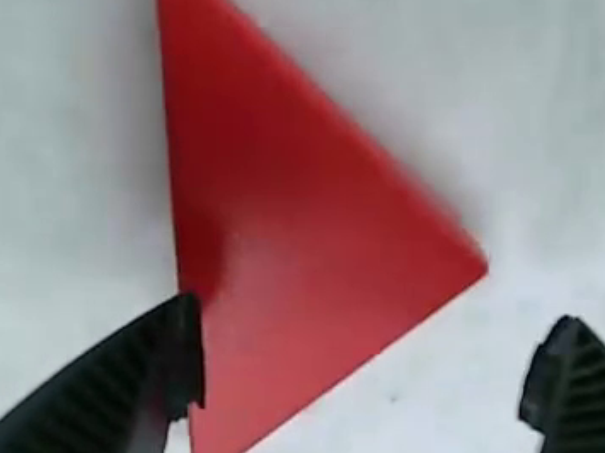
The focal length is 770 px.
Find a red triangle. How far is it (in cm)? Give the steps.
Location: (314, 252)
Endpoints: (174, 213), (424, 193)
Apparent size = sqrt((424 - 174)**2 + (213 - 193)**2) = 251 px
Real size ~ 4.0 cm
Depth = focal length * real size / apparent size = 770 * 4.0 / 251 = 12.3 cm
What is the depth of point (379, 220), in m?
0.120
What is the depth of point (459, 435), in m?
0.144
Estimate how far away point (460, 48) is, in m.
0.113
